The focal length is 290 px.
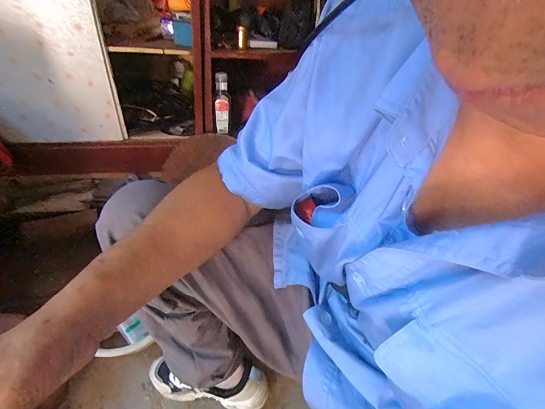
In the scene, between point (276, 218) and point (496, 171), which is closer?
point (496, 171)

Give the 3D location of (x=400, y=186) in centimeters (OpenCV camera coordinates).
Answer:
(10.1, -1.4, 23.1)

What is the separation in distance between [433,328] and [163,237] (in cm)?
25.1

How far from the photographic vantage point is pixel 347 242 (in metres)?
0.28

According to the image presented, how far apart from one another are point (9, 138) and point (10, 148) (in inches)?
1.25

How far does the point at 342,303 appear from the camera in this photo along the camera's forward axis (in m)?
0.35

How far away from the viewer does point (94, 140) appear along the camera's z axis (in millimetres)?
943

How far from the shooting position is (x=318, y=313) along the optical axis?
0.34m

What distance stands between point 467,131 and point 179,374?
1.949 ft

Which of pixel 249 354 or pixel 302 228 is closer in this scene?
pixel 302 228

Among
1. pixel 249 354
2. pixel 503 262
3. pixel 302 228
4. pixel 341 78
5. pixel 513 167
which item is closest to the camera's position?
pixel 503 262

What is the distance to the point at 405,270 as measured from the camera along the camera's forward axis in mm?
218

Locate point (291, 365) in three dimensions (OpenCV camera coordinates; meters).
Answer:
(0.026, 0.218, 0.398)

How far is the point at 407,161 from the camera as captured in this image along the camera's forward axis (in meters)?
0.19

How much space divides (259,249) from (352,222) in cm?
19.2

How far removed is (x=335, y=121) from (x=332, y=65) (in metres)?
0.05

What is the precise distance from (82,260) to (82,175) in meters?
0.28

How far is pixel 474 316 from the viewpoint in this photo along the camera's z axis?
17.8cm

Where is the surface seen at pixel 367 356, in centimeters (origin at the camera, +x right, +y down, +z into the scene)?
(10.0, 16.0, 30.9)

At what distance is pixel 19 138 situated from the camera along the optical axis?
828mm

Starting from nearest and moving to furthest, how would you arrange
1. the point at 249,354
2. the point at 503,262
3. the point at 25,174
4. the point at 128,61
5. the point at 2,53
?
the point at 503,262
the point at 249,354
the point at 2,53
the point at 25,174
the point at 128,61

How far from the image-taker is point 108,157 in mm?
979

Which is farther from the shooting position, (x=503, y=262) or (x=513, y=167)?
(x=513, y=167)
